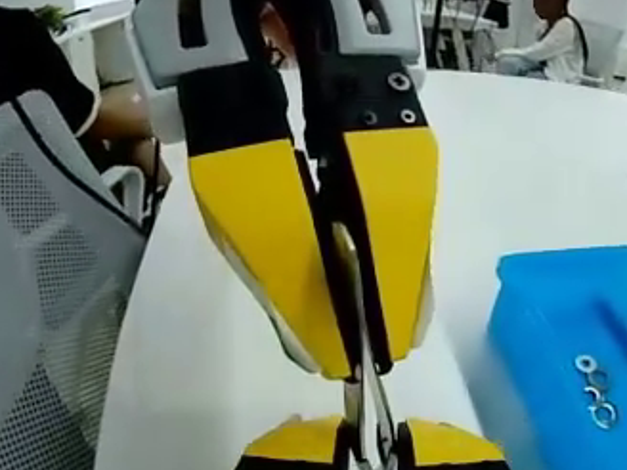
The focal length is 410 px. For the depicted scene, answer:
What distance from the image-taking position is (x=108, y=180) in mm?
733

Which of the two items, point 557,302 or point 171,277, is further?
point 171,277

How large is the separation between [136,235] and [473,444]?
0.308 meters

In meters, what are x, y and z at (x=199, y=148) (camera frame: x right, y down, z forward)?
(-0.023, -0.017, 0.078)

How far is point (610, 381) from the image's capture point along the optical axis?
0.630ft

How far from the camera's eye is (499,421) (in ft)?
0.616

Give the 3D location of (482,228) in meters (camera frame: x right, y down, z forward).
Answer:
(0.146, -0.006, 0.330)

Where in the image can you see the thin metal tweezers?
(367, 411)

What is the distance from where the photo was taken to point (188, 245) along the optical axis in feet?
1.056

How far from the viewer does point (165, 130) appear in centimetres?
8.7

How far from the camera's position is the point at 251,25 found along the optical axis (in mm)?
94

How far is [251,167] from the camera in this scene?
0.078 metres

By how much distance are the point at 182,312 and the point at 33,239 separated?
4.80 inches

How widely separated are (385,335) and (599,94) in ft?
3.374

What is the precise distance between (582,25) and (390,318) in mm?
2790

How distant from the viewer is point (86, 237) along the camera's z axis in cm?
28.2

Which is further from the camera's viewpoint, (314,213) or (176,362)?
(176,362)

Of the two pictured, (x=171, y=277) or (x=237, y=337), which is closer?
(x=237, y=337)
